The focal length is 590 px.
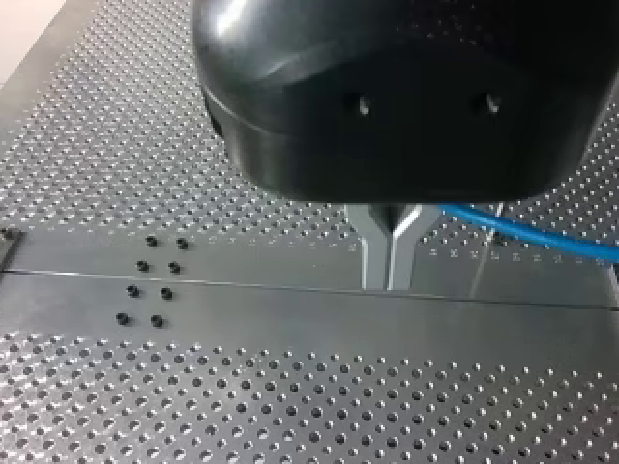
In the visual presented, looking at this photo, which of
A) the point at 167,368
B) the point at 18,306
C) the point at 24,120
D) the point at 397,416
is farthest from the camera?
the point at 24,120

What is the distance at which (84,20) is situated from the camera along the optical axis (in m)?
0.87

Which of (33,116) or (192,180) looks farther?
(33,116)

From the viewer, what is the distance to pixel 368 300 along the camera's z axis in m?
0.53

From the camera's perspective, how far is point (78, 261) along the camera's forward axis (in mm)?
574

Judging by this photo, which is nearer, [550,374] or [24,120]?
[550,374]

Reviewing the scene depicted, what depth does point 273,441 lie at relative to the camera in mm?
448

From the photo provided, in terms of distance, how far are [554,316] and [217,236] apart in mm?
328

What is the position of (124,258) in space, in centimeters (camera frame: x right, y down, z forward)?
(-17.7, 2.5, 57.5)

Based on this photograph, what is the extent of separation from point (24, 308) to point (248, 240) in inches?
8.17

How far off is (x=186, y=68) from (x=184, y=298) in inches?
14.70

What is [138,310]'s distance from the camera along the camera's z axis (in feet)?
1.75

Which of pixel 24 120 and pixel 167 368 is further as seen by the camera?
pixel 24 120

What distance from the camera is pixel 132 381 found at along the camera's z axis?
487 millimetres

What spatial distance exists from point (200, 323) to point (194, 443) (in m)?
0.11

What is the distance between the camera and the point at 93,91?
0.76 meters

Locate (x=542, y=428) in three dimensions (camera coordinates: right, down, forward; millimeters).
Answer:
(183, 154, 450)

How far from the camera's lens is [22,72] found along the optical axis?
0.79m

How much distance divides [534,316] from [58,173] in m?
0.51

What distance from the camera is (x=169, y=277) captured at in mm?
558

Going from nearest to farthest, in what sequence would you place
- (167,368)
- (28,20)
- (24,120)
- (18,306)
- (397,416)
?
(397,416) < (167,368) < (18,306) < (24,120) < (28,20)

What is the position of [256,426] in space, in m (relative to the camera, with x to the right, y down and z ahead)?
(-0.041, 0.151, 0.457)

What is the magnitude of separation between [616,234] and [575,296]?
3.87 inches
